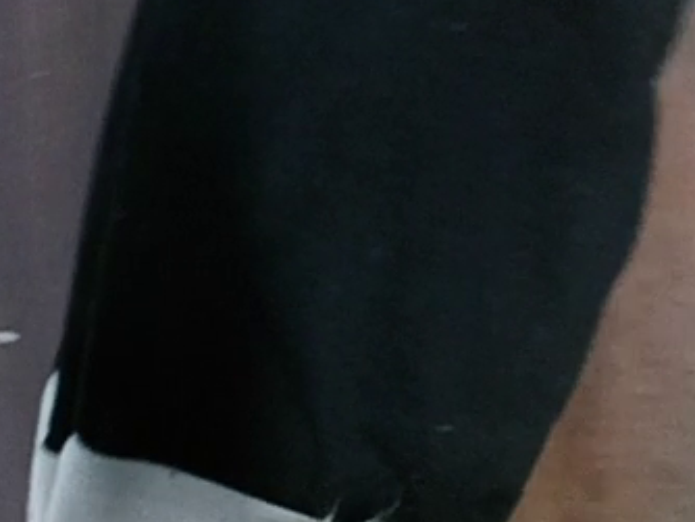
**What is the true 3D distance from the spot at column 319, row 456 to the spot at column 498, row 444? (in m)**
About 0.031 metres.

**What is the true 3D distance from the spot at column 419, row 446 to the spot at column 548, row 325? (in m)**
About 0.028 metres.

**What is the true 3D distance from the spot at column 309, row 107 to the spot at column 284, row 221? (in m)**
About 0.020 metres.

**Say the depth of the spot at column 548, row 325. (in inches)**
About 4.1 inches.

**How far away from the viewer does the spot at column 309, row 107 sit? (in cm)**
About 11.5 centimetres.

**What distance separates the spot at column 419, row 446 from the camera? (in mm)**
About 111 millimetres.

